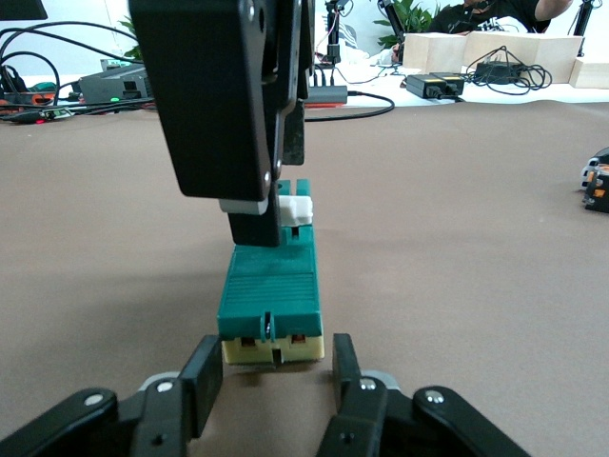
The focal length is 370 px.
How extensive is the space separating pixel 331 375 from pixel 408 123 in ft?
1.46

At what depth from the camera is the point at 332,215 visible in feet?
0.94

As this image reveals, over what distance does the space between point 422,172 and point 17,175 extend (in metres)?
0.41

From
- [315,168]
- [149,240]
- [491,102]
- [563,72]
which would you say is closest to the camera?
[149,240]

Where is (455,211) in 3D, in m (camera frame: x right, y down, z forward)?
(0.114, -0.016, 0.284)

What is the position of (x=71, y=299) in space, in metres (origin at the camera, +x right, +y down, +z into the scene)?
(-0.133, 0.038, 0.207)

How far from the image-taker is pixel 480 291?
0.663ft

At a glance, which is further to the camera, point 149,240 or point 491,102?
point 491,102

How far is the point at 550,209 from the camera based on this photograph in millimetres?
283

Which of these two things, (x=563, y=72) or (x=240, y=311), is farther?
(x=563, y=72)

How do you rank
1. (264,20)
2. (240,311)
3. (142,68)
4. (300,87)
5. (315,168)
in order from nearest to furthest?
(264,20), (240,311), (300,87), (315,168), (142,68)

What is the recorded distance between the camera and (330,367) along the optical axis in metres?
0.16

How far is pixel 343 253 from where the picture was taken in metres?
0.24

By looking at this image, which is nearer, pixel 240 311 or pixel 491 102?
pixel 240 311

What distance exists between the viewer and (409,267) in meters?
0.22

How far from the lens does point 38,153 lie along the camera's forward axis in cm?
44.5

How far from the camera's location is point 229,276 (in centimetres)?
17.3

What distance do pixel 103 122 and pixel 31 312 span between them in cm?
47.0

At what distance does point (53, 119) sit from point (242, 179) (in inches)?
25.04

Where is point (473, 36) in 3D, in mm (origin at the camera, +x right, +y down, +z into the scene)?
(431, -509, 949)

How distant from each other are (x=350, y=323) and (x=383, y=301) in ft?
0.08

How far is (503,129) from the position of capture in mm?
480

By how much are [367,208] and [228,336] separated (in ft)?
0.58
